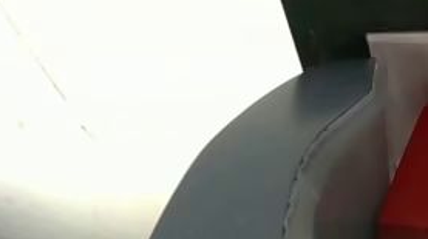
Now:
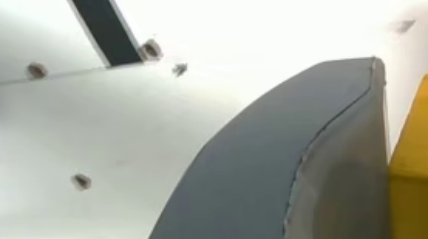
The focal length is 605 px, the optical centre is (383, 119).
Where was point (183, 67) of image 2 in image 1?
out of view
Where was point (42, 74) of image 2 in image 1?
out of view
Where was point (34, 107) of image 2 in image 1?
out of view
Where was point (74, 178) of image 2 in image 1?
out of view
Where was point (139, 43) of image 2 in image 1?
out of view
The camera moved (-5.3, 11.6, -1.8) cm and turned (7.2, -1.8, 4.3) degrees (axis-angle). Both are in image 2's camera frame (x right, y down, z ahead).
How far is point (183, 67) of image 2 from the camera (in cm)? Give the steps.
Same point in image 1: out of view, so can't triangulate
Estimated depth ≈ 25.8 cm
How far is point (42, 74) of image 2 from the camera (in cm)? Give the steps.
Same point in image 1: out of view, so can't triangulate
Estimated depth ≈ 27.6 cm
